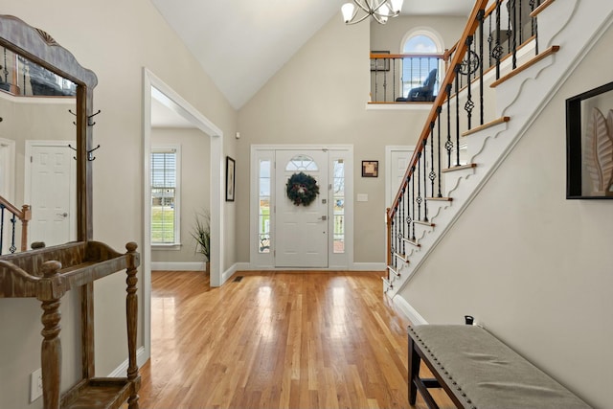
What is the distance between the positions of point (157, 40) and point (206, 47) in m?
0.92

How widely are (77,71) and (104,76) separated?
1.06 feet

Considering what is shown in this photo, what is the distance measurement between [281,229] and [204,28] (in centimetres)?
326

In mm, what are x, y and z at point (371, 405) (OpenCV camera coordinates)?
(372, 1157, 1808)

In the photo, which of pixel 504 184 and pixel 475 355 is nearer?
pixel 475 355

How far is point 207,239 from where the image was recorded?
5.31m

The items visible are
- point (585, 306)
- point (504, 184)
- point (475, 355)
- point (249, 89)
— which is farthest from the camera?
point (249, 89)

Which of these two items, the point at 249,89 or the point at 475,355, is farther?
the point at 249,89

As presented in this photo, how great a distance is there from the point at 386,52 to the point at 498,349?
6156 mm

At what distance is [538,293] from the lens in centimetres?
149

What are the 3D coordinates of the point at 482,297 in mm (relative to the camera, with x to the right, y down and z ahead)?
(1092, 577, 1952)

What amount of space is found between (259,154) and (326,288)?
2.56m

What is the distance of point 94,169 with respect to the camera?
1.79 m

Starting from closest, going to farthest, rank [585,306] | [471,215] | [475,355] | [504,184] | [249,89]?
1. [585,306]
2. [475,355]
3. [504,184]
4. [471,215]
5. [249,89]

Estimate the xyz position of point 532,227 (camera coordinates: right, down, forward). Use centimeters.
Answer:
(111, 11, 154)

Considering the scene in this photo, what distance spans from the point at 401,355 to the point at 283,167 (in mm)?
3726

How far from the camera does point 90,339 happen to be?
1.71 m

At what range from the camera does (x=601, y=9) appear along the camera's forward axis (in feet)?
3.89

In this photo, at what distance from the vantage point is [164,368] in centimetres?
224

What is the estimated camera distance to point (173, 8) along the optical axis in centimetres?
257

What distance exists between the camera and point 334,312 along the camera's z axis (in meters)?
3.38

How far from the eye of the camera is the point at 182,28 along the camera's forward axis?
284 cm

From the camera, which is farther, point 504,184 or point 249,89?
point 249,89
